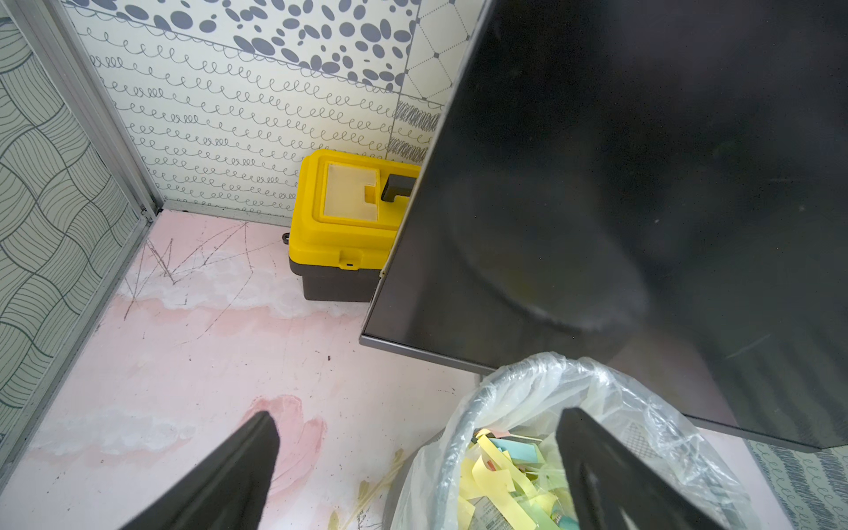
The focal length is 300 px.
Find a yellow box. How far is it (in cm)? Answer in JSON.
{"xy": [342, 234], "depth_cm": 36.6}
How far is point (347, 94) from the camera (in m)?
0.422
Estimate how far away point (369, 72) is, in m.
0.400
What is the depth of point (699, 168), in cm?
13.5
